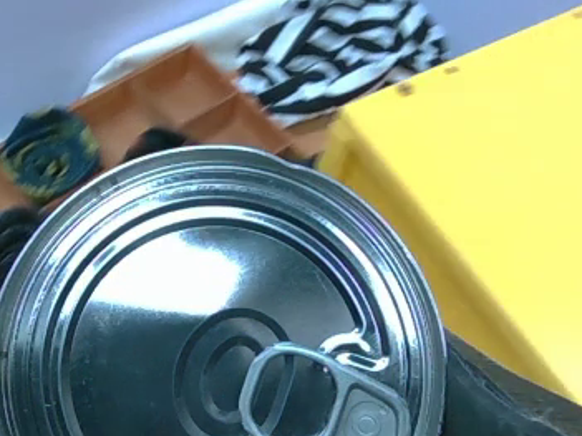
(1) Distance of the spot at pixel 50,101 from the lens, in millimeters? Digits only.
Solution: 722
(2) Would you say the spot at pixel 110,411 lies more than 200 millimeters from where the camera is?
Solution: No.
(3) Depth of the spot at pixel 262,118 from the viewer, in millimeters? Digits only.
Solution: 696
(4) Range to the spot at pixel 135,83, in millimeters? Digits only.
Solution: 691
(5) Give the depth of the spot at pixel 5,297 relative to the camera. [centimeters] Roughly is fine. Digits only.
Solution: 11
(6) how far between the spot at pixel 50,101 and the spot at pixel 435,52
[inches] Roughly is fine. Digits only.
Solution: 18
